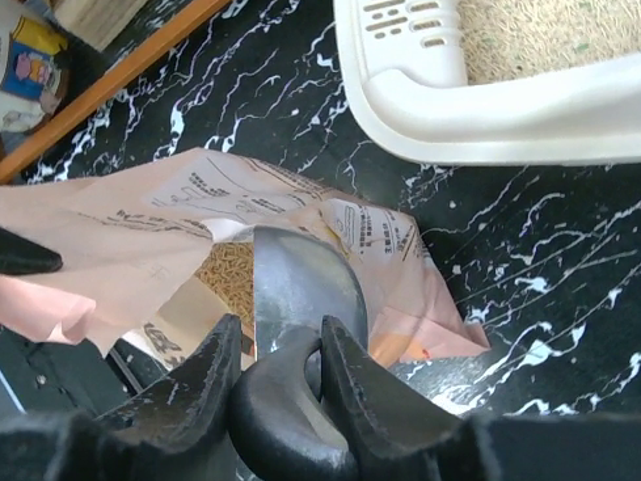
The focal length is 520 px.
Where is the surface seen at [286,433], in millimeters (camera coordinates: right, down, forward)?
(-6, 34, 88)

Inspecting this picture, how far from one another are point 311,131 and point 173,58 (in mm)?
168

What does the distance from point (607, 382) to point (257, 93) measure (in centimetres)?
35.3

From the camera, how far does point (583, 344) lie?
1.167 ft

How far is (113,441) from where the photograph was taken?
3.8 cm

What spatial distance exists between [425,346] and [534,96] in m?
0.176

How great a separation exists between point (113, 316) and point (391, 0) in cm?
26.8

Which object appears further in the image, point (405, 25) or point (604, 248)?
point (604, 248)

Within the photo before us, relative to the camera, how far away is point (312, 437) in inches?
3.41

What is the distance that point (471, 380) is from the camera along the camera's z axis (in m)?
0.378

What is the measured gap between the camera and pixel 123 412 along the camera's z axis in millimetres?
78

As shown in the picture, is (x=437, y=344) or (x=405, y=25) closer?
(x=405, y=25)

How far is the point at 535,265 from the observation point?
0.370 metres

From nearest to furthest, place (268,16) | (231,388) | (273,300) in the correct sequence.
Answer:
1. (231,388)
2. (273,300)
3. (268,16)

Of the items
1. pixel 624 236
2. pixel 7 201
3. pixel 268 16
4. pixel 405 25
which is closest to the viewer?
pixel 7 201

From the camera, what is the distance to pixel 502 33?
1.249ft

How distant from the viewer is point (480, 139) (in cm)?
30.5

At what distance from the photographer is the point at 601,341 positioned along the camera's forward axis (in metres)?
0.352

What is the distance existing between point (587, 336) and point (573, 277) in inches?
1.61

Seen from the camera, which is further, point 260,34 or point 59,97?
point 59,97

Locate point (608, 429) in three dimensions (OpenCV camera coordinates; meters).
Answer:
(0.019, 0.012, 0.034)

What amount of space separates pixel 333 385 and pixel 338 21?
301mm

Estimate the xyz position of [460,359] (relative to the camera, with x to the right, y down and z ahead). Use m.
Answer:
(0.102, 0.087, 0.378)
